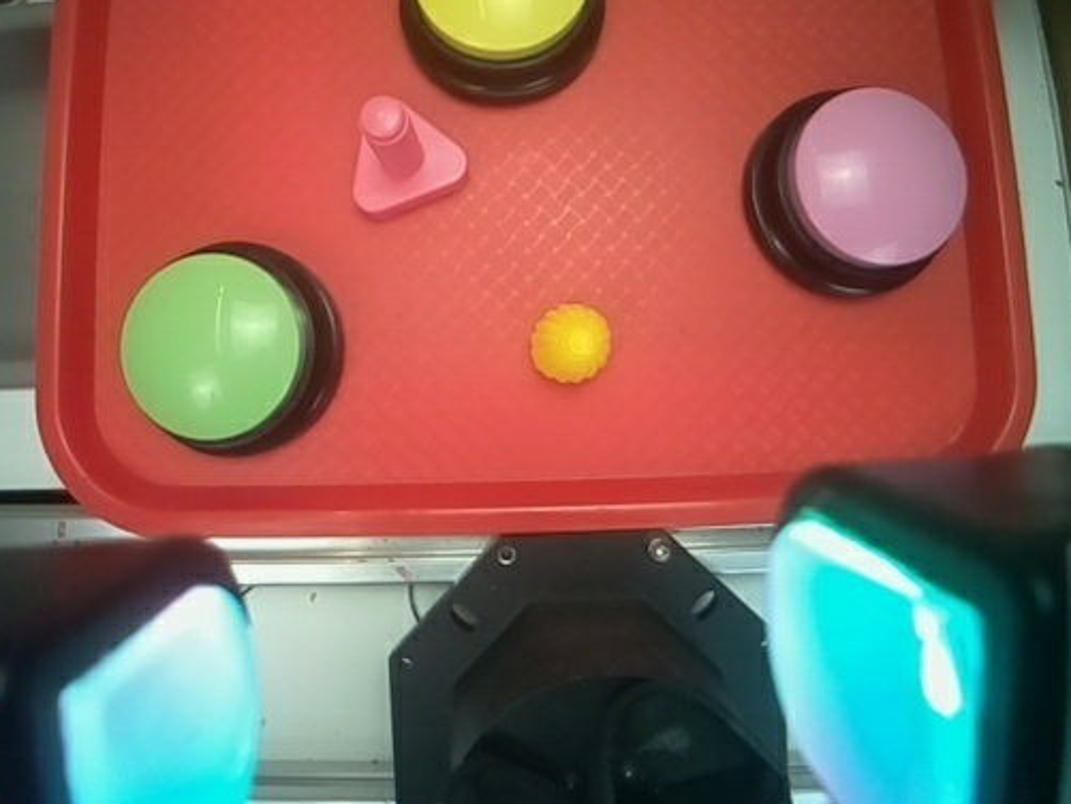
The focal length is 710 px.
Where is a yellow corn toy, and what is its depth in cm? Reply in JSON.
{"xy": [571, 343], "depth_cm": 27.7}
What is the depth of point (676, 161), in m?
0.309
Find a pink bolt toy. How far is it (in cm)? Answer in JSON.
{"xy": [398, 161], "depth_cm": 28.9}
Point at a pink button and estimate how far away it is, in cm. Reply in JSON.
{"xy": [875, 180], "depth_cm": 26.8}
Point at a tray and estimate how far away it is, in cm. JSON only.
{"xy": [727, 424], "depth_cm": 30.0}
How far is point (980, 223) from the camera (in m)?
0.300
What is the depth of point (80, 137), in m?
0.294
